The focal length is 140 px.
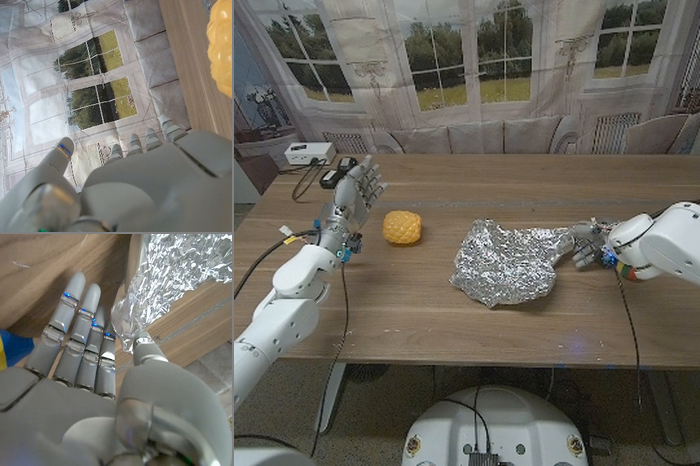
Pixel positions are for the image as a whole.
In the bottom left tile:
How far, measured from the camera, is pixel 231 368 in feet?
1.729

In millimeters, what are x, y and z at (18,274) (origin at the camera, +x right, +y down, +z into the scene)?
(-91, -66, 123)

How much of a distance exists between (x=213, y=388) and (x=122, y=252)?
51.4 cm

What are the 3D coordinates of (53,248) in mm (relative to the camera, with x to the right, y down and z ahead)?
(-57, -85, 125)

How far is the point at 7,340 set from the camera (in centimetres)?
13.1

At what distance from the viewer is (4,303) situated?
0.132 m

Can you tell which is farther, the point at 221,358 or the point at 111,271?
the point at 221,358

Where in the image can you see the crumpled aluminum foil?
(206, 263)

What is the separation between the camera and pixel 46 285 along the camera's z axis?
14.2cm

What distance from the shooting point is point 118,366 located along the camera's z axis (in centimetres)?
32.9

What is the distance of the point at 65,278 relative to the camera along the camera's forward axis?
0.482 ft

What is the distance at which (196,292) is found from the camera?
273 millimetres

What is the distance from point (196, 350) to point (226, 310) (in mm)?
141

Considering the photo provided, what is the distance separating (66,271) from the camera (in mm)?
143

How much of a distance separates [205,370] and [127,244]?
51.4cm

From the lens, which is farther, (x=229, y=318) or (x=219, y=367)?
(x=219, y=367)

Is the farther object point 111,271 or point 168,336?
point 168,336

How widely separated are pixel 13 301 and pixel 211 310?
14.59 inches
